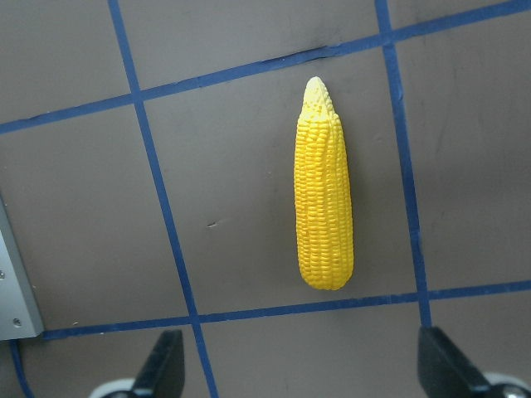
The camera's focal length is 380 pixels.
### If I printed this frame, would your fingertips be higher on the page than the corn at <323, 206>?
No.

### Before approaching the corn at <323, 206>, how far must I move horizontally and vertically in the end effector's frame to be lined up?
The sideways and vertical offset from the gripper's axis to the corn at <323, 206> is 0.035m to the right and 0.035m up.

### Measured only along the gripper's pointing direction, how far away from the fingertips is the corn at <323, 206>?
The corn at <323, 206> lies ahead of the gripper tips, along the gripper axis, by 0.165m.

